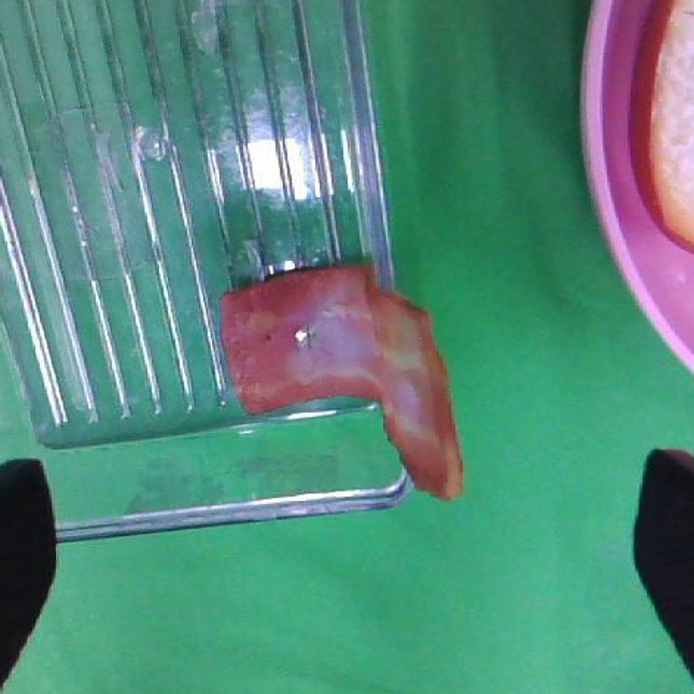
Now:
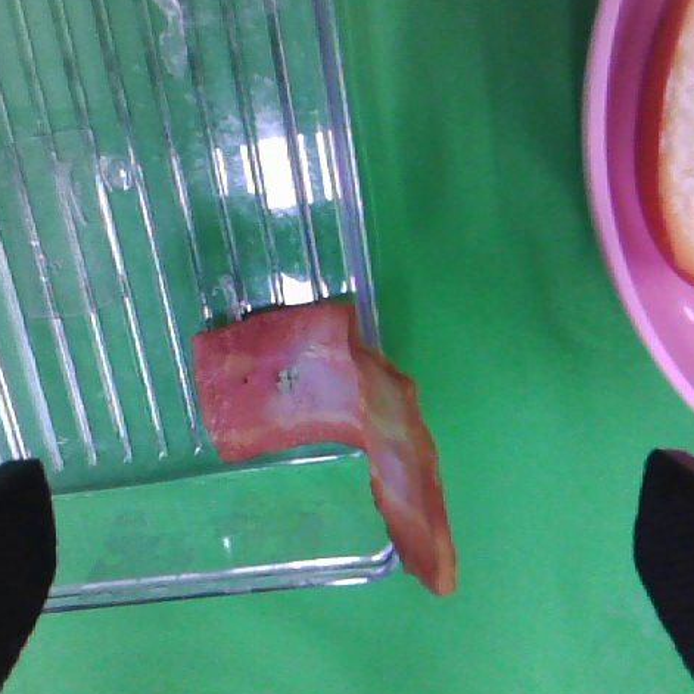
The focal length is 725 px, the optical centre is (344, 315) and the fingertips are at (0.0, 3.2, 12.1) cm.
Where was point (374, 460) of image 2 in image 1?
[389, 397]
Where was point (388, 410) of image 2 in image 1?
[403, 342]
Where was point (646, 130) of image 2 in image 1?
[639, 101]
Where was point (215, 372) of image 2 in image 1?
[241, 329]
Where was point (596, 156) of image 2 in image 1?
[593, 124]
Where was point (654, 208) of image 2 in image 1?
[646, 173]
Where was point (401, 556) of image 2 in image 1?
[413, 476]
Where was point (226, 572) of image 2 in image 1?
[253, 503]
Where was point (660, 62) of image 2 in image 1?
[653, 38]
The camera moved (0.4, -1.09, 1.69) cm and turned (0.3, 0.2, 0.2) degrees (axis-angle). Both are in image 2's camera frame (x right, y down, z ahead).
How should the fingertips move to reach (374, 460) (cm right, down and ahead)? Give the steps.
In image 1: (389, 397)
Lens distortion: small
Without the rotation = (389, 397) rotated by (-0.3, -0.2, -0.2) degrees = (387, 401)
Disparity in y = 401 - 460 = -59 px
Pixels from centre = 401 - 315 = 86 px
Depth = (focal length × move down - pixels from centre × move ahead) / disparity = (725 × (-1.09) - 86 × 1.69) / (-59) = (-790.25 - 145.34) / (-59) = -935.59 / (-59) = 15.9 cm
Right of the camera = (x - centre x) × depth / focal length = (374 - 344) × 15.9 / 725 = 0.7 cm
Down from the camera = (y - centre y) × depth / focal length = (460 - 315) × 15.9 / 725 = 3.2 cm
Offset = (right, down, depth) - fingertips = (0.7, 3.2, 15.9) - (0.0, 3.2, 12.1) = (0.7, 0.0, 3.8) cm
Between the fingers? no
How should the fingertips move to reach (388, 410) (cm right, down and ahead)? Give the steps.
In image 1: (403, 342)
Lens distortion: small
Without the rotation = (403, 342) rotated by (-0.3, -0.2, -0.2) degrees = (401, 346)
Disparity in y = 346 - 410 = -64 px
Pixels from centre = 346 - 315 = 31 px
Depth = (focal length × move down - pixels from centre × move ahead) / disparity = (725 × (-1.09) - 31 × 1.69) / (-64) = (-790.25 - 52.39) / (-64) = -842.64 / (-64) = 13.2 cm
Right of the camera = (x - centre x) × depth / focal length = (388 - 344) × 13.2 / 725 = 0.8 cm
Down from the camera = (y - centre y) × depth / focal length = (410 - 315) × 13.2 / 725 = 1.7 cm
Offset = (right, down, depth) - fingertips = (0.8, 1.7, 13.2) - (0.0, 3.2, 12.1) = (0.8, -1.5, 1.1) cm
Between the fingers? no
